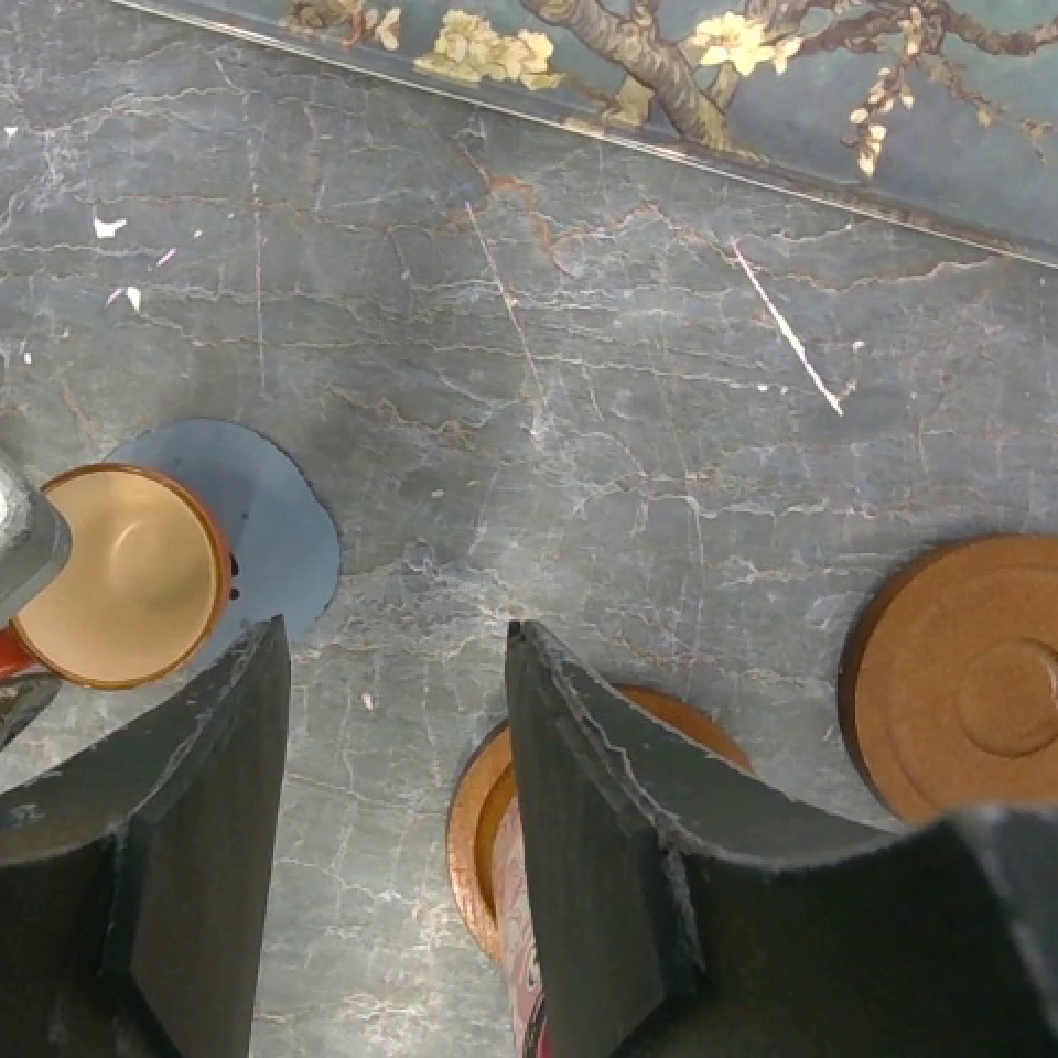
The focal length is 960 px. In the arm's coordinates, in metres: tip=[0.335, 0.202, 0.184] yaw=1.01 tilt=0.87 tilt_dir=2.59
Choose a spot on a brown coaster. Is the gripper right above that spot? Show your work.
Brown coaster: at (1010, 673)
Where the gripper would land: (409, 571)
Gap right in the image ≈ 0.200 m
Gap up in the image ≈ -0.034 m
Image right, in the arm's axes = (cos(yaw), sin(yaw)) = (cos(1.01), sin(1.01)) = (0.532, 0.847)
Image up, in the arm's axes = (-sin(yaw), cos(yaw)) = (-0.847, 0.532)
Move = gap right * image right + gap up * image up = 0.200 * (0.532, 0.847) + (-0.034) * (-0.847, 0.532) = (0.135, 0.151) m
Target = tip + move = (0.335, 0.202) + (0.135, 0.151) = (0.470, 0.353) m
Distance to move = sqrt(0.135^2 + 0.151^2) = 0.203 m
Lined up (within 0.02 m)? 0.203 >= 0.02, so no
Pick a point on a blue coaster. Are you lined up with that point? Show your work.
Blue coaster: at (212, 452)
Where the gripper would land: (409, 571)
Gap right in the image ≈ -0.066 m
Gap up in the image ≈ 0.040 m
Image right, in the arm's axes = (cos(yaw), sin(yaw)) = (cos(1.01), sin(1.01)) = (0.532, 0.847)
Image up, in the arm's axes = (-sin(yaw), cos(yaw)) = (-0.847, 0.532)
Move = gap right * image right + gap up * image up = -0.066 * (0.532, 0.847) + 0.040 * (-0.847, 0.532) = (-0.069, -0.035) m
Target = tip + move = (0.335, 0.202) + (-0.069, -0.035) = (0.266, 0.167) m
Distance to move = sqrt((-0.069)^2 + (-0.035)^2) = 0.077 m
Lined up (within 0.02 m)? 0.077 >= 0.02, so no
